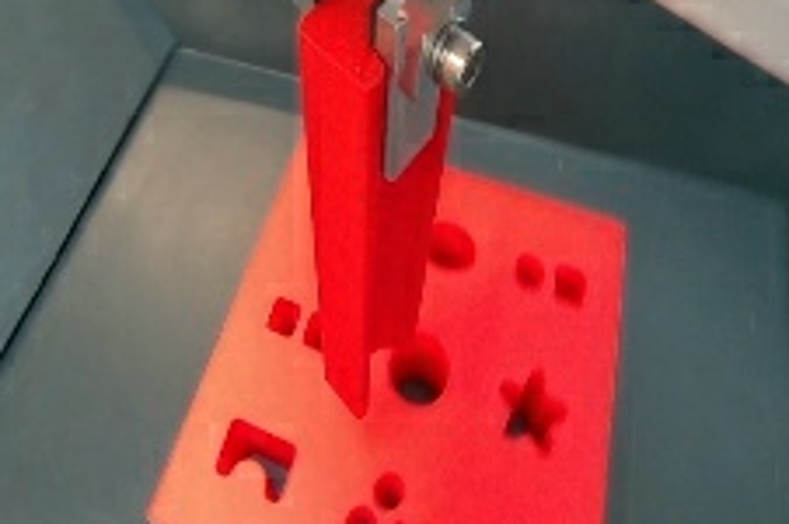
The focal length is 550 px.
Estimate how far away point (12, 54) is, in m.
0.44
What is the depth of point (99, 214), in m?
0.45
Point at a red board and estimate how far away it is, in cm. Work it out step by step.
Location: (476, 469)
Edges: (196, 395), (608, 441)
Size in pixels = √((608 − 196)² + (441 − 395)²) = 415 px
True size ≈ 23.4 cm
Depth = focal length × true size ÷ size in pixels = 550 × 23.4 ÷ 415 = 31.0 cm
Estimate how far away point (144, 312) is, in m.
0.41
